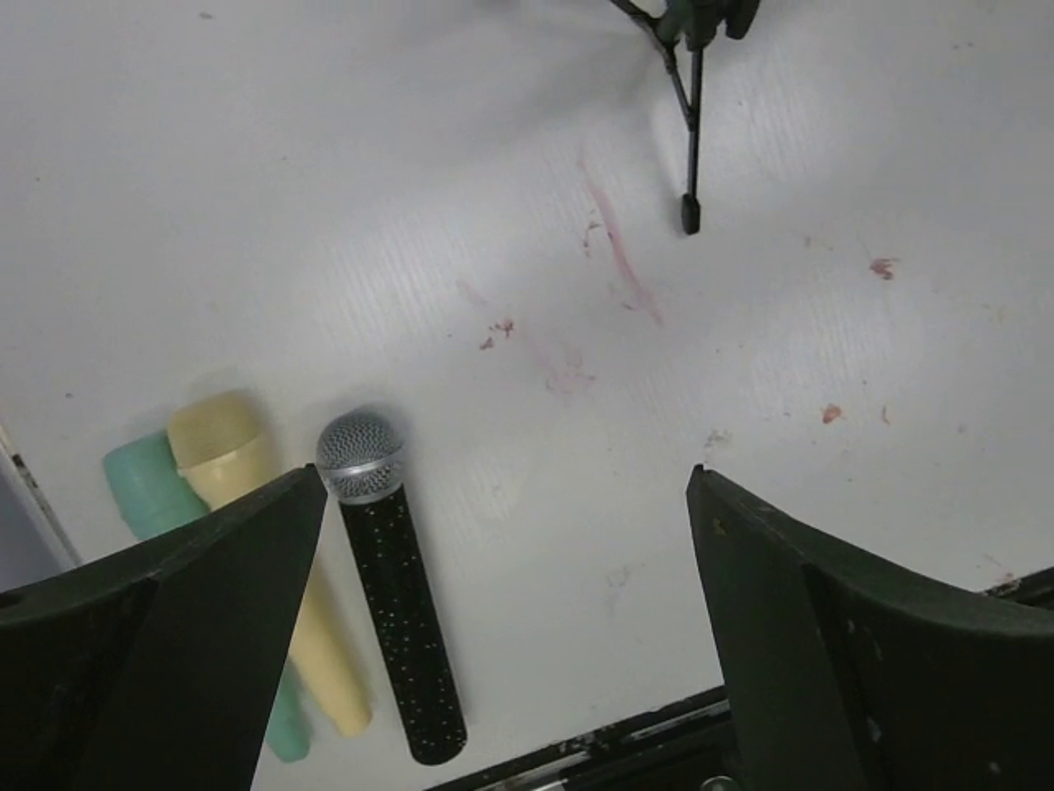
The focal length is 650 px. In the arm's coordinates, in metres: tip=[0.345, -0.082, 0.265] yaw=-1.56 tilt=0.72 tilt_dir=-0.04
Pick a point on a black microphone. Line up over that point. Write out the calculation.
Black microphone: pixel (396, 618)
Going straight down, the gripper lands at: (502, 370)
Error right in the picture ≈ -0.065 m
Error up in the picture ≈ -0.146 m
Picture right, in the arm's axes = (cos(yaw), sin(yaw)) = (cos(-1.56), sin(-1.56)) = (0.011, -1.000)
Picture up, in the arm's axes = (-sin(yaw), cos(yaw)) = (1.000, 0.011)
Move = error right × picture right + error up × picture up = -0.065 × (0.011, -1.000) + (-0.146) × (1.000, 0.011) = (-0.147, 0.063) m
Goal = tip + move = (0.345, -0.082) + (-0.147, 0.063) = (0.198, -0.019) m
Length of the move = √((-0.147)² + 0.063²) = 0.160 m
Already lined up (within 0.02 m)? 0.160 ≥ 0.02, so no
